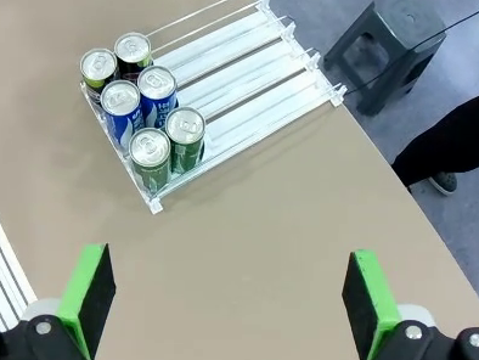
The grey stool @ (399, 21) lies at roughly 57.7 in from the camera.
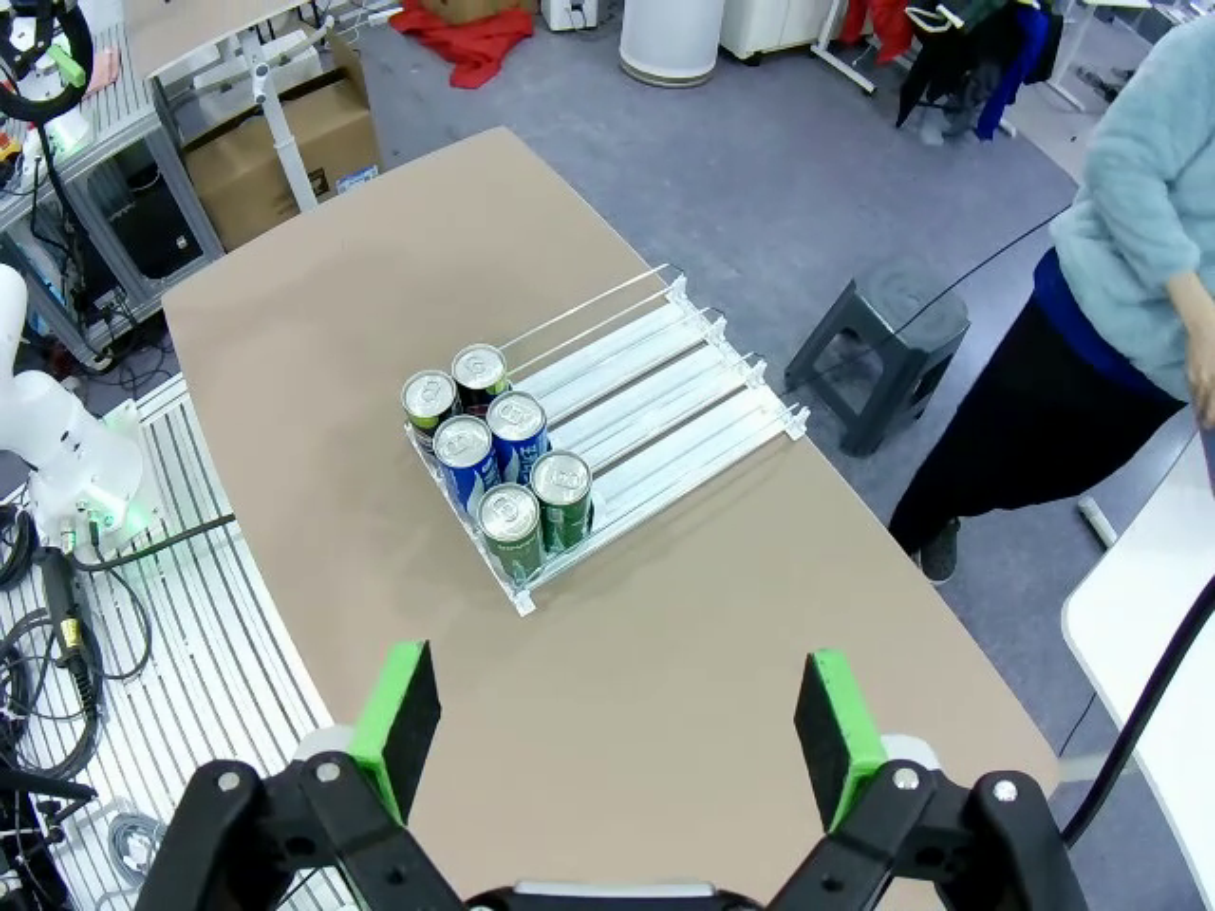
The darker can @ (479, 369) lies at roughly 25.0 in from the camera.
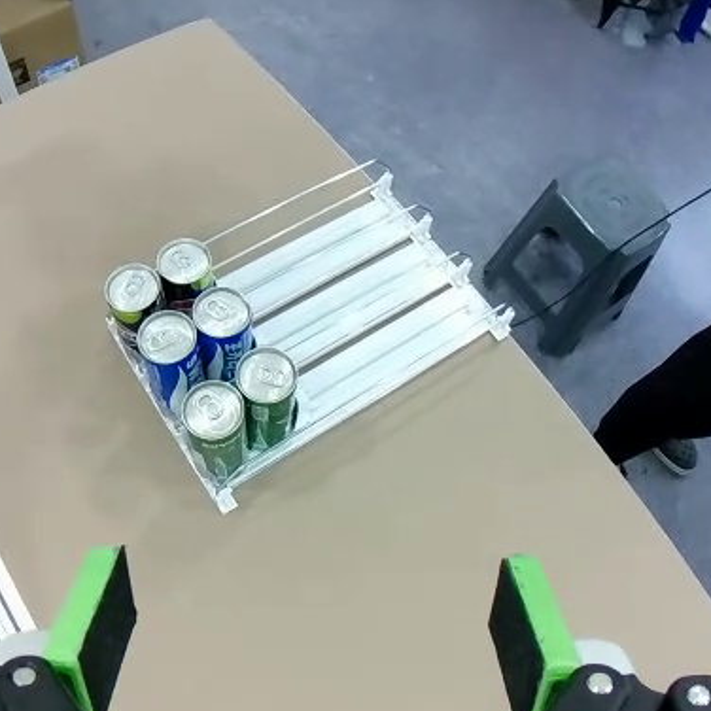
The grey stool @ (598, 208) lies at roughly 57.2 in from the camera.
